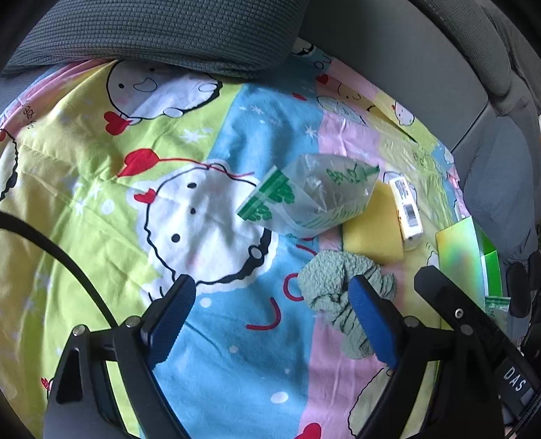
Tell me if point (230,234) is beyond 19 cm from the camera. no
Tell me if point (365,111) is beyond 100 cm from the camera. no
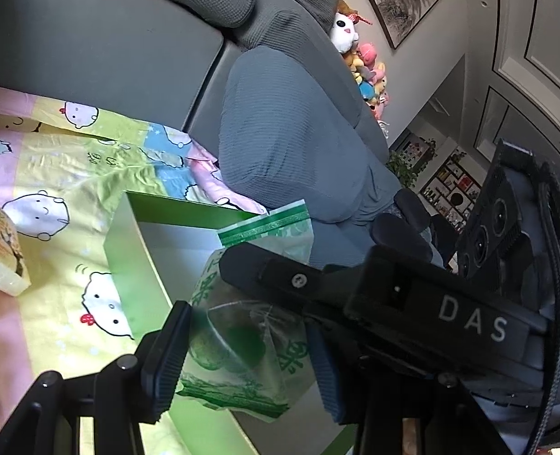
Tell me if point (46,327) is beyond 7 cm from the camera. yes
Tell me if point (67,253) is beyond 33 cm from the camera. no
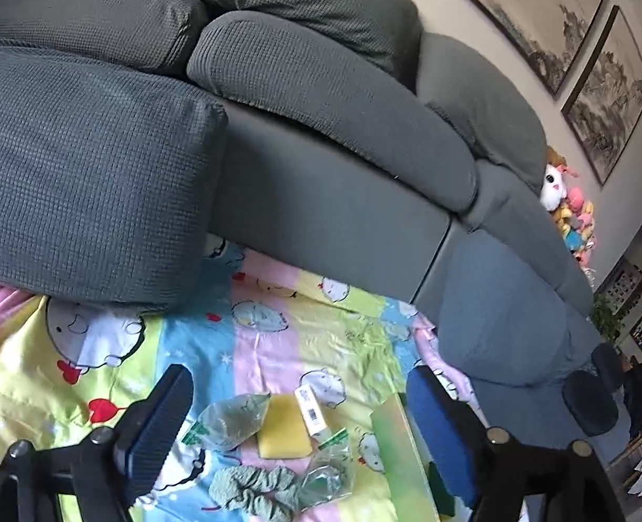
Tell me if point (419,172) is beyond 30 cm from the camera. yes
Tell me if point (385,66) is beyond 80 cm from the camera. no
